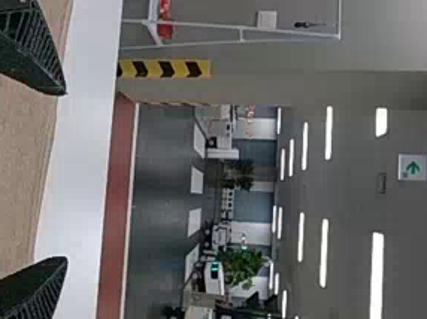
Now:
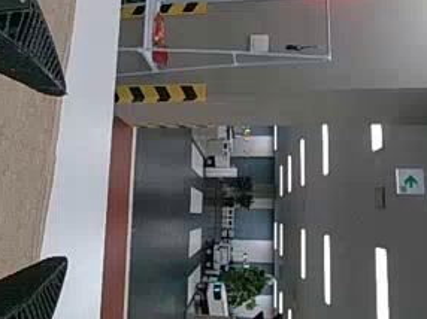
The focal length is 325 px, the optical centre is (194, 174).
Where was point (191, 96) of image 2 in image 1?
[196, 72]
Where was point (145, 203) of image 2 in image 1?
[145, 181]
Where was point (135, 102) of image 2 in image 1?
[138, 76]
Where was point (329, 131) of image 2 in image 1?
[333, 115]
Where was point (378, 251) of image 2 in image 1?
[375, 236]
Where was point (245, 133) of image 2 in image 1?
[248, 115]
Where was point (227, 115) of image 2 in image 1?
[231, 94]
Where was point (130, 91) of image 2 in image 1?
[133, 65]
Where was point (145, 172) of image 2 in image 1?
[147, 149]
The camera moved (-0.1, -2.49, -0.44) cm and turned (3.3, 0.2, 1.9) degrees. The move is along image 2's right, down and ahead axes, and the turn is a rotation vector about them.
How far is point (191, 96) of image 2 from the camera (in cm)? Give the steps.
Same point in image 1: (196, 72)
Lens distortion: small
Corrected for the turn = (196, 72) rotated by (-3.3, -0.2, -1.9) degrees = (192, 92)
Disparity in y = 92 - 96 = -4 px, too small to triangulate
Depth ≈ 227.1 cm
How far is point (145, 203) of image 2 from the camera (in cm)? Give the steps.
Same point in image 1: (145, 181)
Lens distortion: small
Corrected for the turn = (145, 181) rotated by (-3.3, -0.2, -1.9) degrees = (144, 201)
Disparity in y = 201 - 203 = -2 px, too small to triangulate
Depth ≈ 367.6 cm
